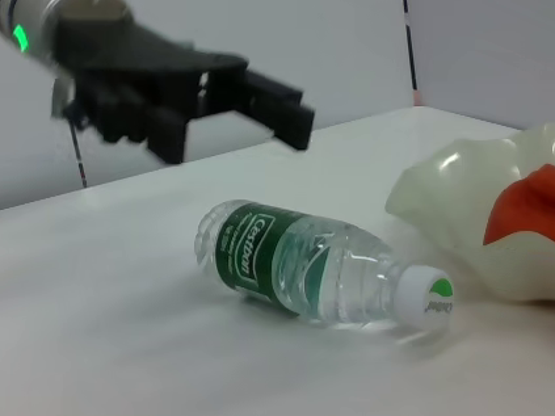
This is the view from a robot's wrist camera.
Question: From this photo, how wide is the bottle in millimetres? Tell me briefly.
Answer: About 59 millimeters.

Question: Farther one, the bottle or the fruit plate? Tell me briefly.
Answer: My answer is the fruit plate.

